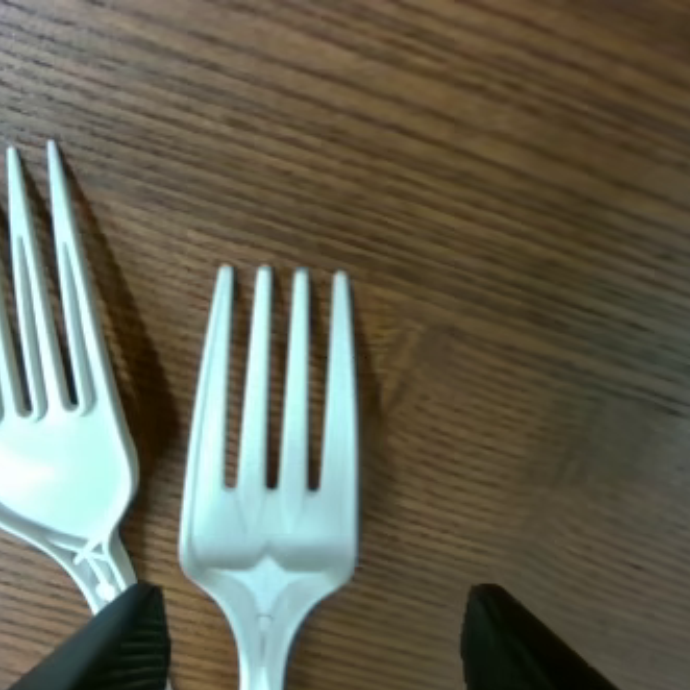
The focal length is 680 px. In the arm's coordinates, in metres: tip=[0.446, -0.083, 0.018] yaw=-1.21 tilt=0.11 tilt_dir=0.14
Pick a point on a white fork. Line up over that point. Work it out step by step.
White fork: pixel (267, 543)
Where the gripper would land: (313, 535)
Gap right in the image ≈ -0.008 m
Gap up in the image ≈ -0.001 m
Image right, in the arm's axes = (cos(yaw), sin(yaw)) = (cos(-1.21), sin(-1.21)) = (0.353, -0.936)
Image up, in the arm's axes = (-sin(yaw), cos(yaw)) = (0.936, 0.353)
Move = gap right × image right + gap up × image up = -0.008 × (0.353, -0.936) + (-0.001) × (0.936, 0.353) = (-0.004, 0.007) m
Target = tip + move = (0.446, -0.083) + (-0.004, 0.007) = (0.442, -0.076) m
Distance to move = √((-0.004)² + 0.007²) = 0.008 m
Lined up before moving (within 0.02 m)? 0.008 < 0.02, so yes
